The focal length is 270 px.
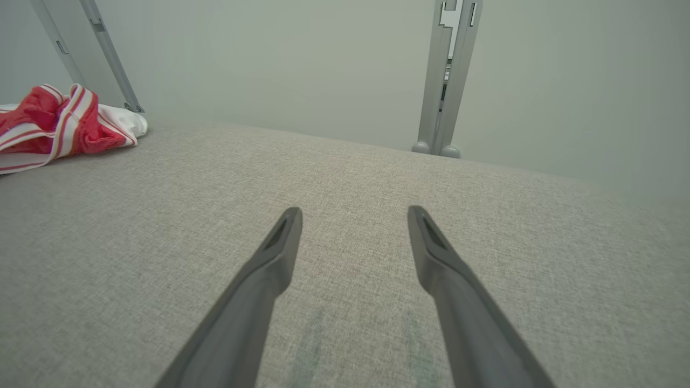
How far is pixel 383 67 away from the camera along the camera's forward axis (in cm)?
53.6

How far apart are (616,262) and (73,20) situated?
1.209 m

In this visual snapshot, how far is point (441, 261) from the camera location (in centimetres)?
7.8

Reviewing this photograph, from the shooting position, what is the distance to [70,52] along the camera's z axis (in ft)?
2.328

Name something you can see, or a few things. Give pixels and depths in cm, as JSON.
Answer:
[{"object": "grey metal post", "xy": [450, 81], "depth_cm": 50.8}, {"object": "garment", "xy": [59, 129], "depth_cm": 27.0}, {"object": "slanted frame bar", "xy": [108, 54], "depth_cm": 79.4}]

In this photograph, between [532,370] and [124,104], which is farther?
[124,104]

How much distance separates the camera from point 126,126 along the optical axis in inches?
12.44

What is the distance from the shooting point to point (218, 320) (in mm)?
62

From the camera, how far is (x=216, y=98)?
0.747 m

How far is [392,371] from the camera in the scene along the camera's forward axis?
0.116 meters

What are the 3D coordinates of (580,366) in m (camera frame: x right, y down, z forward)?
(0.107, 0.079, 0.116)

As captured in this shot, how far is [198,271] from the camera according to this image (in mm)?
161

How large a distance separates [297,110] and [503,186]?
0.542m

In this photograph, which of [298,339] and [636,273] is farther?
[636,273]

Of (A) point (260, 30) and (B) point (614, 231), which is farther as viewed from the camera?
(A) point (260, 30)

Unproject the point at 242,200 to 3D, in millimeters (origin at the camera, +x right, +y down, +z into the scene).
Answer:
(-84, 6, 217)

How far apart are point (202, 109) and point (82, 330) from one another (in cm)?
78.9

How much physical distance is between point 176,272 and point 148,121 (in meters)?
0.348
